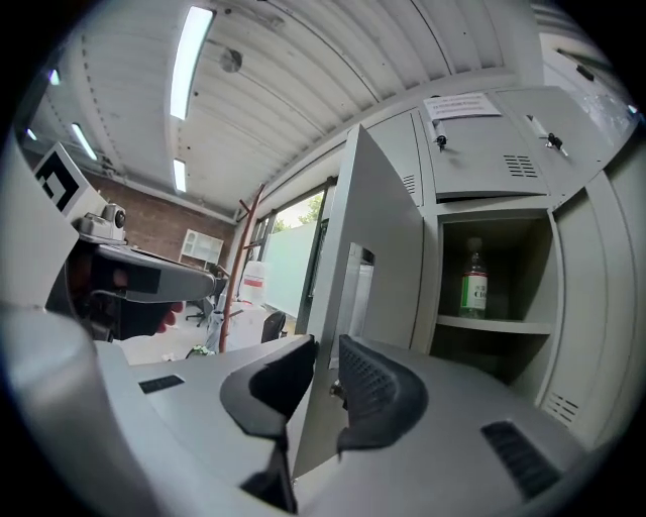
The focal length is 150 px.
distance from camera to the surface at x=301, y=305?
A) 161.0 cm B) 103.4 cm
A
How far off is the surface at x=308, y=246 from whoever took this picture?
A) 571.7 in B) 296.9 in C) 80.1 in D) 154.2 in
C
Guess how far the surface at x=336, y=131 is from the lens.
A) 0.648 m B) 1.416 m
B
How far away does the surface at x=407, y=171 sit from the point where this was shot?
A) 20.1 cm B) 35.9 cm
B
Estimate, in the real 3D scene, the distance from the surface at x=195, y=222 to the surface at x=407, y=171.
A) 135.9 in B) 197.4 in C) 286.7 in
B
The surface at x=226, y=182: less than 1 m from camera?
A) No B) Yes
A
